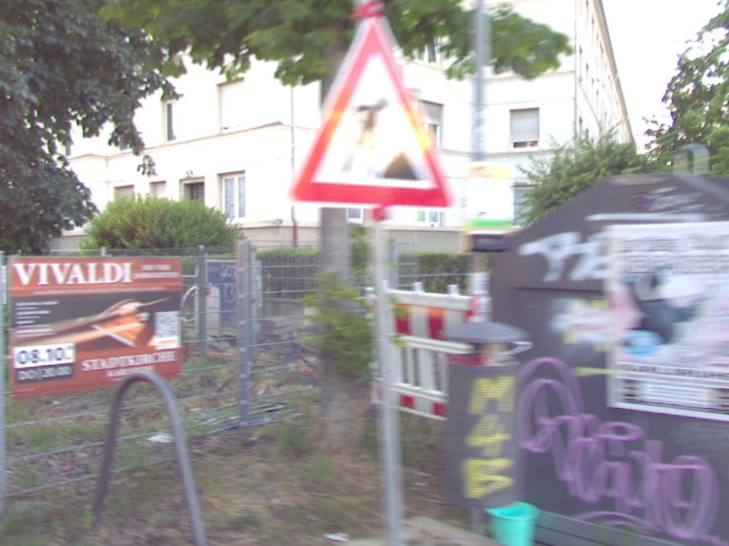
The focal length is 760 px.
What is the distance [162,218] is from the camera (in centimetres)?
1961

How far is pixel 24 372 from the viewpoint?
914cm

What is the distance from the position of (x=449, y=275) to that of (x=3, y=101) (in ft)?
25.0

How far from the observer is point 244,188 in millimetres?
24865

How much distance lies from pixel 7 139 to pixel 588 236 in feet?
25.2

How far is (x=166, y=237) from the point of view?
19149mm

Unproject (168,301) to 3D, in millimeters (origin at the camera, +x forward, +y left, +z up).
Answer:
(5311, 1365, -190)

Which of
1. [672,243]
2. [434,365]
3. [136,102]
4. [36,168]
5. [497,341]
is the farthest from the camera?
[136,102]

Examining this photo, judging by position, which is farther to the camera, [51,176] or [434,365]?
[51,176]

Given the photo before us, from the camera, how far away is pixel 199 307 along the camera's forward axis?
5.54 m

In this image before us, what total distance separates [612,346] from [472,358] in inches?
121

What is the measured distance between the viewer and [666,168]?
330 cm

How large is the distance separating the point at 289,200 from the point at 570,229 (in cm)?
2067

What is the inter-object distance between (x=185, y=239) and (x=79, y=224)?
1004 cm

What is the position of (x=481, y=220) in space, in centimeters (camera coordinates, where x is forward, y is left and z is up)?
(334, -52, 22)

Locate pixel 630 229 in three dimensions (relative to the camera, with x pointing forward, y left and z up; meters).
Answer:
(3.41, -1.20, 0.19)

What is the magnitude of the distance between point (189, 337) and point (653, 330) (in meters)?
3.31

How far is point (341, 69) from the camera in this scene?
9.15 feet

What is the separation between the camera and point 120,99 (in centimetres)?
990

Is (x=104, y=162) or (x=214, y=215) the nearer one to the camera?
(x=214, y=215)

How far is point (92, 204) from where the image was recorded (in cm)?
991

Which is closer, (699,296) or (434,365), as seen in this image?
(699,296)

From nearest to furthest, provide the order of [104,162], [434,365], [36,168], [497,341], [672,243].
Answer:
[672,243] < [497,341] < [434,365] < [36,168] < [104,162]
